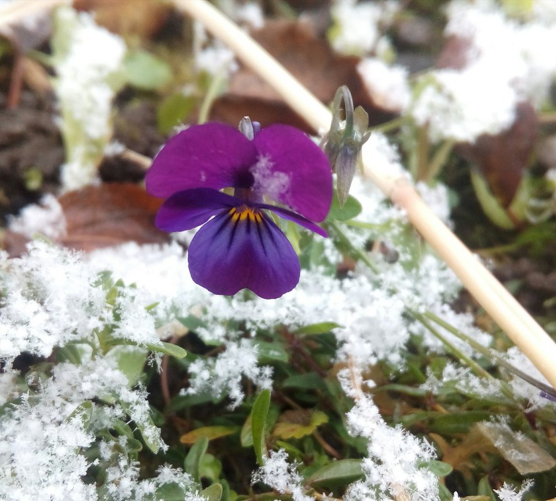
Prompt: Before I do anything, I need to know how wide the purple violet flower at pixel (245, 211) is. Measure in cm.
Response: 2.8 cm, roughly.

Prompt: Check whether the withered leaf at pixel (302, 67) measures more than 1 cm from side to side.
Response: yes

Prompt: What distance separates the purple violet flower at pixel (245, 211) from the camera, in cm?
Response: It's about 12.7 cm away.

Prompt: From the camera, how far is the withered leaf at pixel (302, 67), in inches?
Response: Maybe 8.1 in.

